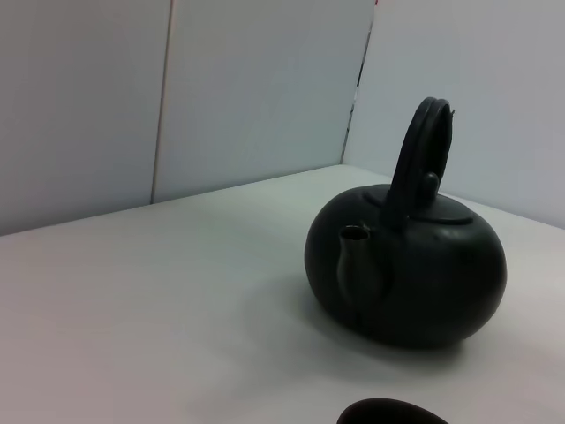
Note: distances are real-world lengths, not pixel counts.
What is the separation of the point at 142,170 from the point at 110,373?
0.876ft

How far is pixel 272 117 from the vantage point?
0.662 meters

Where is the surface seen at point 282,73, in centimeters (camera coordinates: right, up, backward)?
(0.8, 17.0, -65.2)

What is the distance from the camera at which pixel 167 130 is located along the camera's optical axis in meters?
0.525

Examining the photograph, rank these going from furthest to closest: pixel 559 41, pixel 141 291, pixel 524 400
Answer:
pixel 559 41
pixel 141 291
pixel 524 400

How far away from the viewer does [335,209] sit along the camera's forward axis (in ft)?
1.205

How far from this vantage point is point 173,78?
0.509m

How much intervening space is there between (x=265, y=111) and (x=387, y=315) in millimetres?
376

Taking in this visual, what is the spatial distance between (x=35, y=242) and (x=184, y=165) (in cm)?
18.7

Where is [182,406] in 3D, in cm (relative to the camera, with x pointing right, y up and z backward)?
(-4.7, -9.6, -26.8)

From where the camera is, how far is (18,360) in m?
0.281

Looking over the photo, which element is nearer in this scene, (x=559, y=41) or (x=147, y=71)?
(x=147, y=71)

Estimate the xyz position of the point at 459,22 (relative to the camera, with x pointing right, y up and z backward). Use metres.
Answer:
(0.248, 0.260, -0.737)

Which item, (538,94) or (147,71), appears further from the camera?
(538,94)

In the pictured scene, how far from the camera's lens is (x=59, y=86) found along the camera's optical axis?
418mm

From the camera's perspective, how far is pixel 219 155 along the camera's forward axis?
0.603m

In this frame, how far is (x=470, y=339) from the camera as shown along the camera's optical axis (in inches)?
15.10

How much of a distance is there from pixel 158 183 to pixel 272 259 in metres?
0.157

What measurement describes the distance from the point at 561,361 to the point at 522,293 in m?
0.111

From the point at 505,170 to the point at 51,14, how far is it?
0.597 meters

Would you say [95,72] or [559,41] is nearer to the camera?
[95,72]

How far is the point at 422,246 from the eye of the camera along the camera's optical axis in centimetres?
32.5

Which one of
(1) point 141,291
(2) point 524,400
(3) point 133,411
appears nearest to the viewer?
(3) point 133,411
